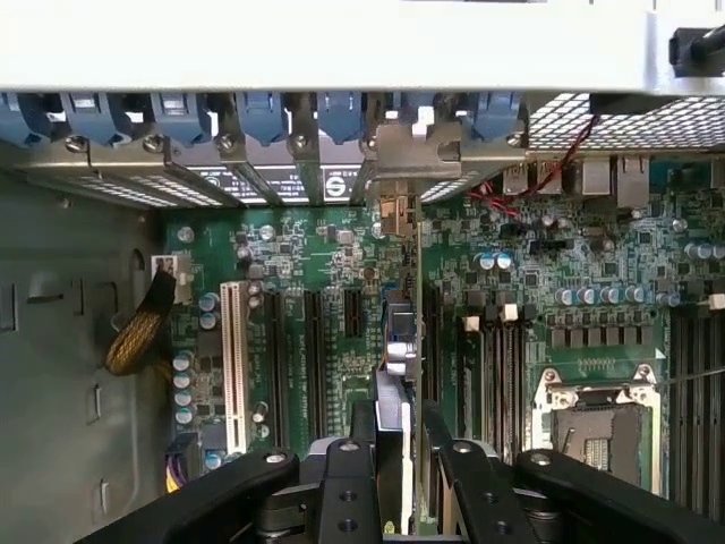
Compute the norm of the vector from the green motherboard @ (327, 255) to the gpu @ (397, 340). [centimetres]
About 9.9 cm apart.
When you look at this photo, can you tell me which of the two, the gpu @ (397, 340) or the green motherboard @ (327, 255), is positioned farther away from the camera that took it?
Looks like the green motherboard.
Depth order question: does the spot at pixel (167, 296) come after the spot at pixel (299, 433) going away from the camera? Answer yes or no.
no
